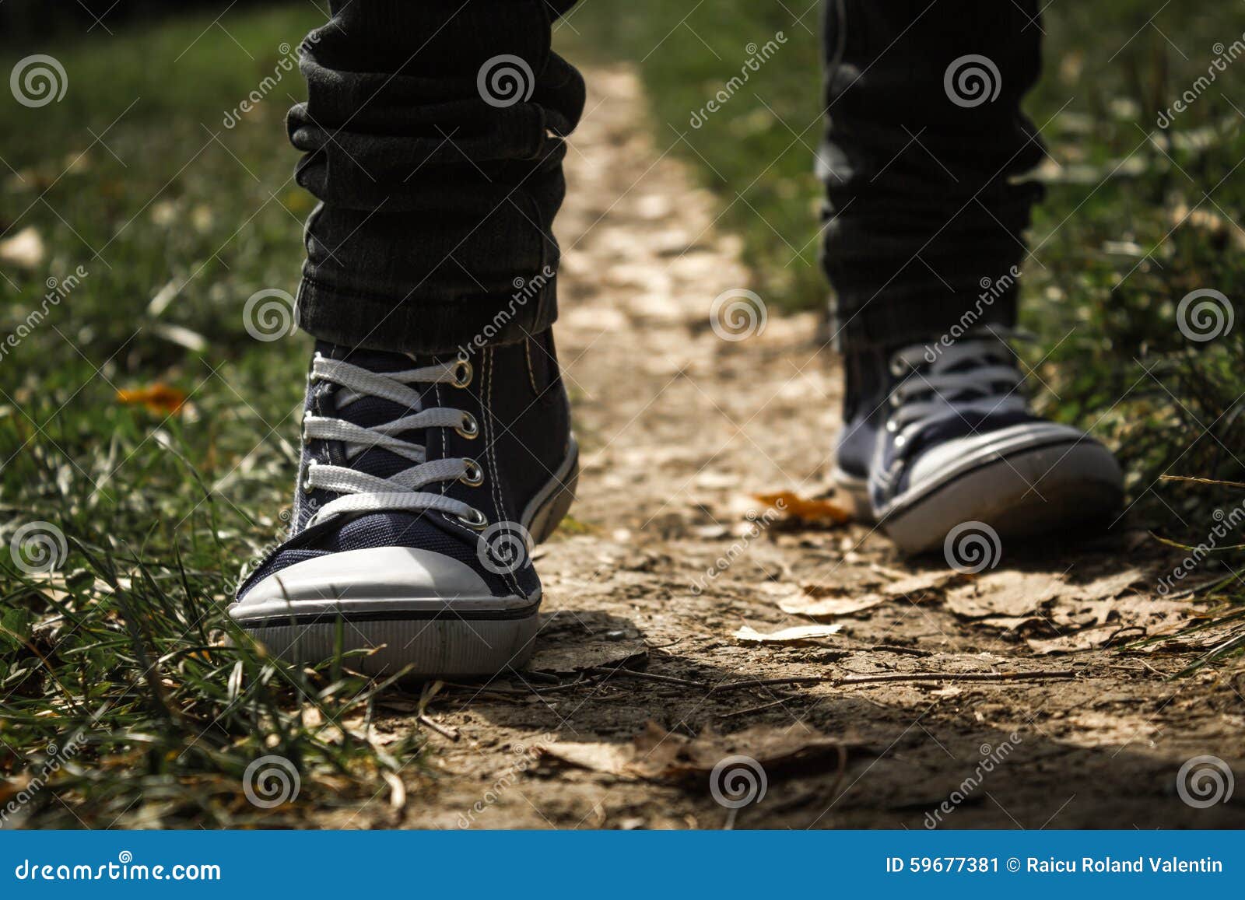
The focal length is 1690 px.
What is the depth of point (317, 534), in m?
0.540
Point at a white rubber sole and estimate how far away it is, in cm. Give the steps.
Pixel: (406, 613)
Opposite edges: (254, 638), (566, 513)
Apparent size = sqrt((566 - 254)**2 + (638 - 513)**2) = 336 px
Physical size ~ 10.3 cm
Depth = focal length * physical size / apparent size = 1690 * 10.3 / 336 = 51.8 cm
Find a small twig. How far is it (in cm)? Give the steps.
Pixel: (956, 676)
Opposite edges: (839, 678), (1076, 674)
Apparent size = sqrt((1076 - 839)**2 + (678 - 674)**2) = 237 px
Physical size ~ 7.4 cm
Depth = focal length * physical size / apparent size = 1690 * 7.4 / 237 = 52.8 cm
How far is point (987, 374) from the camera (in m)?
0.676
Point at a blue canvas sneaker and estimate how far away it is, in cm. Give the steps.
Pixel: (419, 510)
Opposite edges: (321, 660), (543, 334)
Apparent size = sqrt((543 - 321)**2 + (660 - 334)**2) = 394 px
Physical size ~ 12.8 cm
Depth = focal length * physical size / apparent size = 1690 * 12.8 / 394 = 54.9 cm
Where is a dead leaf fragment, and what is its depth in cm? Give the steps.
Pixel: (699, 752)
Opposite edges: (541, 759), (858, 747)
Apparent size = sqrt((858 - 541)**2 + (759 - 747)**2) = 317 px
Physical size ~ 9.0 cm
Depth = focal length * physical size / apparent size = 1690 * 9.0 / 317 = 48.0 cm
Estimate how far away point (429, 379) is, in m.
0.563
